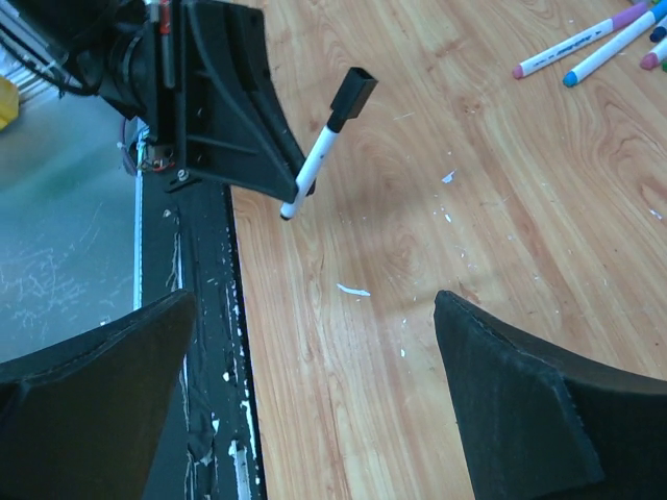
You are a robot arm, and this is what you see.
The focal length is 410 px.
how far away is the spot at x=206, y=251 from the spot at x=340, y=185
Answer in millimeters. Straight line: 164 mm.
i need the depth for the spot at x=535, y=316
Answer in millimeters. I'd say 304 mm.
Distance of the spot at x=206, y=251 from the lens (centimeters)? It's roughly 44.7 cm from the lens.
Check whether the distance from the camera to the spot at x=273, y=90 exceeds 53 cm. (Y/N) N
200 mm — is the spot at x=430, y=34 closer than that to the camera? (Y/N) N
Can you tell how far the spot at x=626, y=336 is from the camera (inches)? Close to 11.0 in.
